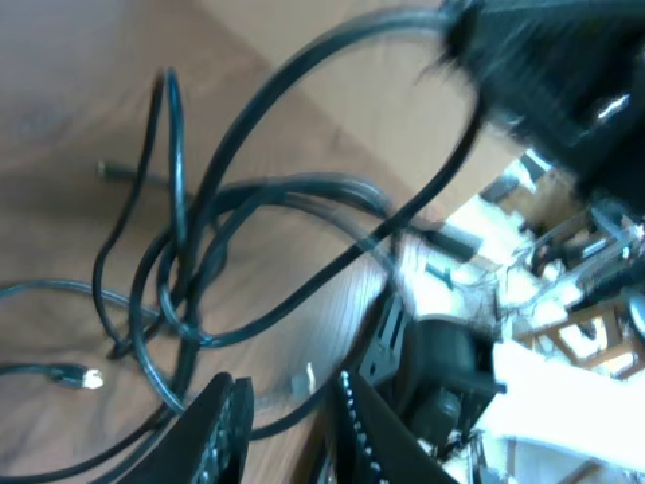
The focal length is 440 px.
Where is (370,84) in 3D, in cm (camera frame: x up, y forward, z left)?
(29.4, 82.1, -8.7)

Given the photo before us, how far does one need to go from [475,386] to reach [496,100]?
257mm

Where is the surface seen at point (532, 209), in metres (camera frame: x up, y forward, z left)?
(0.262, 3.589, -1.663)

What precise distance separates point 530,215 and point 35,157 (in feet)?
12.318

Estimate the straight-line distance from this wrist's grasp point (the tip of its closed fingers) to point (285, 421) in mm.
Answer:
328

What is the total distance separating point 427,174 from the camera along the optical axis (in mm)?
867

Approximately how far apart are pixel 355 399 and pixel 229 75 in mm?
747

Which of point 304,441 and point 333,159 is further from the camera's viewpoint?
point 333,159

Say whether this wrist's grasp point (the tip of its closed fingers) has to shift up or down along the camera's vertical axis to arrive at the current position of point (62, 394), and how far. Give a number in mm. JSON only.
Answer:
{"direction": "down", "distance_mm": 78}

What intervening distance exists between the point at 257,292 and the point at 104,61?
1.239 feet

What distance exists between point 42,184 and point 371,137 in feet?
2.014

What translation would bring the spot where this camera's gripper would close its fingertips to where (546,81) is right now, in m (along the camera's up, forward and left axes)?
(0.082, 0.040, -0.075)

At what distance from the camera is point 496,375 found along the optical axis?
342 mm

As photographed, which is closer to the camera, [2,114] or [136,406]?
[136,406]

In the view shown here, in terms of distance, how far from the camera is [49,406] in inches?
11.60

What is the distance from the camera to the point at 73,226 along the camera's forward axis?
389 millimetres

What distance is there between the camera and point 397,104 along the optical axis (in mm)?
823

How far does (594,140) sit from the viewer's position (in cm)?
15.0

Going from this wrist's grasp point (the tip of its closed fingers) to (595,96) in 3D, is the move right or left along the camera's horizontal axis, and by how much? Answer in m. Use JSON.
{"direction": "right", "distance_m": 0.094}

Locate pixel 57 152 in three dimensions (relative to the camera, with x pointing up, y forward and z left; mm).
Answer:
(92, 427, 273)

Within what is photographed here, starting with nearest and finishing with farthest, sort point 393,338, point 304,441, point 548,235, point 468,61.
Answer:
point 468,61 < point 304,441 < point 393,338 < point 548,235

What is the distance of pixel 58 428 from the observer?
0.953 feet

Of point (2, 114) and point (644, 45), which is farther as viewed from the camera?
point (2, 114)

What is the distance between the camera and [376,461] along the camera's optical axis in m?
0.061

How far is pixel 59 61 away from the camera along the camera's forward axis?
1.668 ft

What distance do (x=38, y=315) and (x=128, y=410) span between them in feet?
0.339

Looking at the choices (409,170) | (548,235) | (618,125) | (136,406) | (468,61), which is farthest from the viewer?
(548,235)
